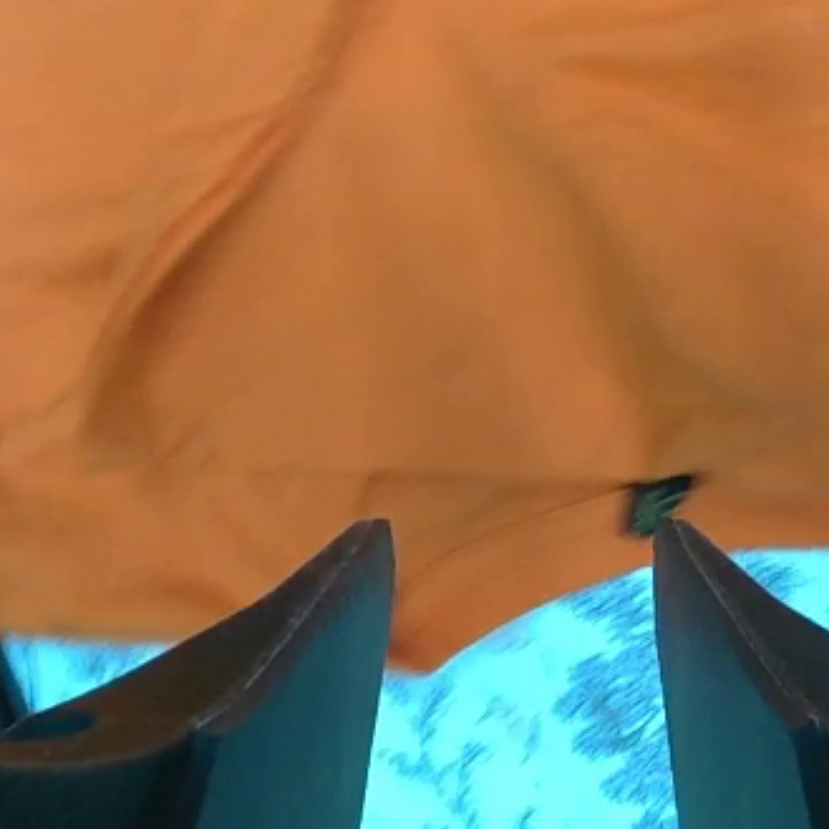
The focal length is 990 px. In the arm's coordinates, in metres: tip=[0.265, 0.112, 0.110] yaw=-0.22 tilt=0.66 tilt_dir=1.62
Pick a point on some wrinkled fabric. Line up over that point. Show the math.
Wrinkled fabric: pixel (230, 180)
Going straight down, the gripper lands at: (601, 414)
Offset right in the picture ≈ -0.087 m
Offset up in the picture ≈ 0.053 m
Picture right, in the arm's axes = (cos(yaw), sin(yaw)) = (cos(-0.22), sin(-0.22)) = (0.976, -0.218)
Picture up, in the arm's axes = (-sin(yaw), cos(yaw)) = (0.218, 0.976)
Move = offset right × picture right + offset up × picture up = -0.087 × (0.976, -0.218) + 0.053 × (0.218, 0.976) = (-0.073, 0.071) m
Target = tip + move = (0.265, 0.112) + (-0.073, 0.071) = (0.192, 0.183) m
Length of the move = √((-0.073)² + 0.071²) = 0.102 m
Lined up already (within 0.02 m)? 0.102 ≥ 0.02, so no
